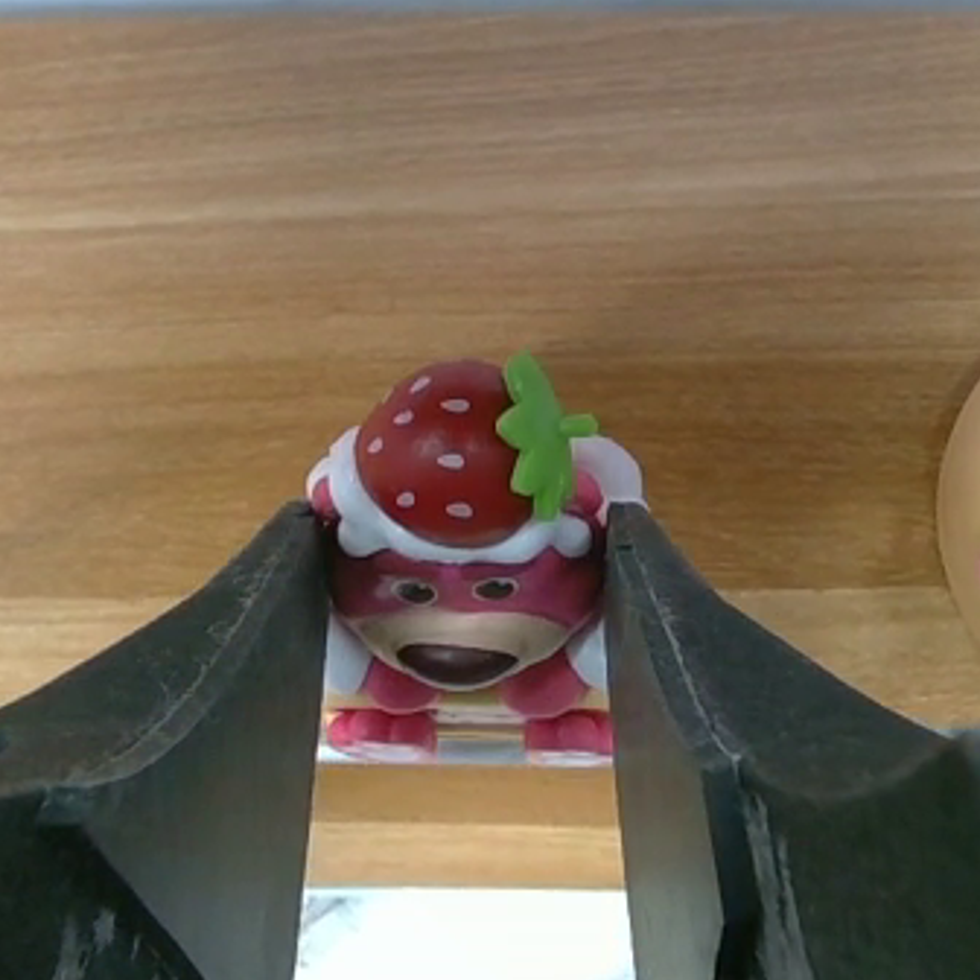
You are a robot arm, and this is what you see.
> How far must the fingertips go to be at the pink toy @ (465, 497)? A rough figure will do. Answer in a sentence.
It measures 0.02 m.
